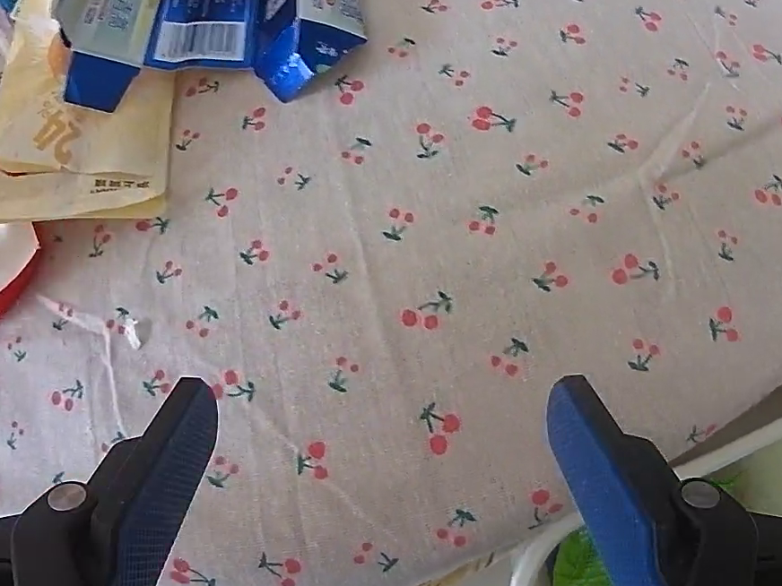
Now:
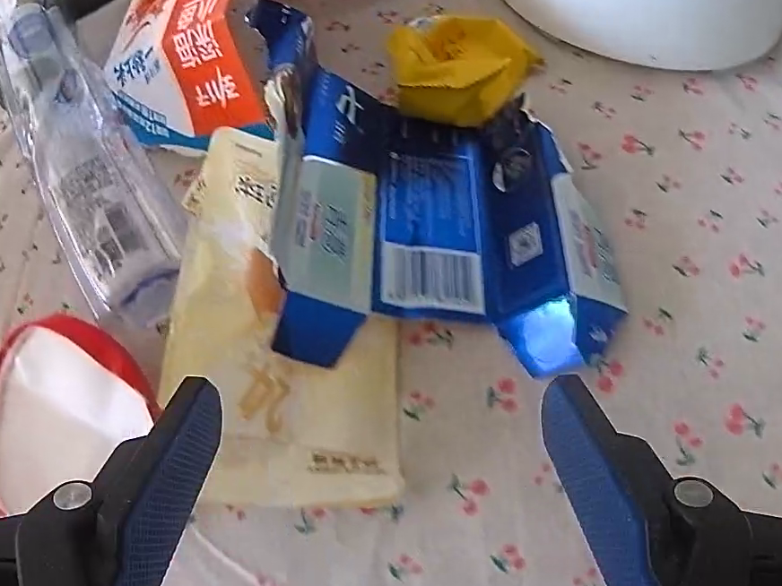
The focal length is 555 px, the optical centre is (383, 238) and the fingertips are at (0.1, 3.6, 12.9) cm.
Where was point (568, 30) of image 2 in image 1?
out of view
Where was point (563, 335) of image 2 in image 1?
[295, 55]
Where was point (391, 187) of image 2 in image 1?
out of view
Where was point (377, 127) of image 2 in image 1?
out of view
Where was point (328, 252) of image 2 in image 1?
[111, 26]
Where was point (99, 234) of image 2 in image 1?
out of view
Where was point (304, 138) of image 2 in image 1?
out of view
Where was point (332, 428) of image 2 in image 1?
[111, 158]
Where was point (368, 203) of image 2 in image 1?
out of view
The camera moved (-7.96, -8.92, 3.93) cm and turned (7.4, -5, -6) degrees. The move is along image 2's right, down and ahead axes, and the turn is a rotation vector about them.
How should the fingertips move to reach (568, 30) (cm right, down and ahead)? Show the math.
In image 1: out of view, so can't triangulate
Estimated depth ~ 29.2 cm
Right of the camera ~ 10.7 cm
Down from the camera ~ -12.0 cm
From the fingertips = (right, down, depth) - fingertips = (10.7, -12.0, 29.2) - (0.1, 3.6, 12.9) = (10.6, -15.6, 16.3) cm
If I closed now, would that point be between the fingertips? no
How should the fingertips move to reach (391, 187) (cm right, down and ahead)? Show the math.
In image 1: out of view, so can't triangulate
Estimated depth ~ 25.1 cm
Right of the camera = (x - centre x) * depth / focal length = (391 - 383) * 25.1 / 555 = 0.4 cm
Down from the camera = (y - centre y) * depth / focal length = (187 - 238) * 25.1 / 555 = -2.3 cm
From the fingertips = (right, down, depth) - fingertips = (0.4, -2.3, 25.1) - (0.1, 3.6, 12.9) = (0.3, -5.9, 12.2) cm
If I closed now, would that point be between the fingertips? no
